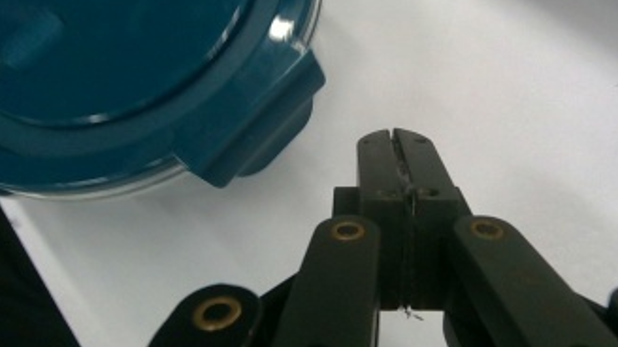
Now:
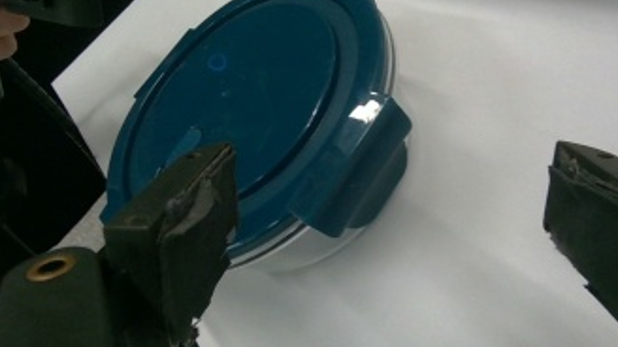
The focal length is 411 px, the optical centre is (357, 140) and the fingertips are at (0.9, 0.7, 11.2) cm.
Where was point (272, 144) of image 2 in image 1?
[161, 63]
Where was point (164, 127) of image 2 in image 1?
out of view
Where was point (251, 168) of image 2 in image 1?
[131, 87]
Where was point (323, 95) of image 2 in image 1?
[234, 19]
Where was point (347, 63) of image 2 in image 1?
out of view
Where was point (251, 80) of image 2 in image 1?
out of view
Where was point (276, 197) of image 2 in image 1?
[159, 132]
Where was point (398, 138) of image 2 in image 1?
[307, 95]
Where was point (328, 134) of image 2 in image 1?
[233, 70]
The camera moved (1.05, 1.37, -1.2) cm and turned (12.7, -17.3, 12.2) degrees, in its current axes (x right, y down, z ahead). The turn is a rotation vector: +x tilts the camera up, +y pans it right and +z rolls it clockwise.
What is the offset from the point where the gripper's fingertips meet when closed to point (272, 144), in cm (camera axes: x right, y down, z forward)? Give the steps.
Match in image 1: (161, 63)
Lens distortion: small
With the camera's turn undone = (161, 63) rotated by (-12.7, 17.3, -12.2) degrees = (297, 184)
Shift in y = 184 - 144 = 40 px
Pixels from centre = 184 - 140 = 44 px
Depth = (focal length * move down - pixels from centre * move ahead) / shift = (411 * 1.37 - 44 * (-1.2)) / 40 = (563.07 - (-52.8)) / 40 = 615.87 / 40 = 15.4 cm
Right of the camera = (x - centre x) * depth / focal length = (272 - 357) * 15.4 / 411 = -3.2 cm
Down from the camera = (y - centre y) * depth / focal length = (144 - 140) * 15.4 / 411 = 0.1 cm
From the fingertips = (right, down, depth) - fingertips = (-3.2, 0.1, 15.4) - (0.9, 0.7, 11.2) = (-4.1, -0.6, 4.2) cm
Between the fingers? no
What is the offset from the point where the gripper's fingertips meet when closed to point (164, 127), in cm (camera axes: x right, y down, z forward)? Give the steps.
Match in image 1: out of view, so can't triangulate
Depth ≈ 19.1 cm
Right of the camera = (x - centre x) * depth / focal length = (164 - 357) * 19.1 / 411 = -9.0 cm
Down from the camera = (y - centre y) * depth / focal length = (127 - 140) * 19.1 / 411 = -0.6 cm
From the fingertips = (right, down, depth) - fingertips = (-9.0, -0.6, 19.1) - (0.9, 0.7, 11.2) = (-9.9, -1.3, 7.9) cm
Between the fingers? no
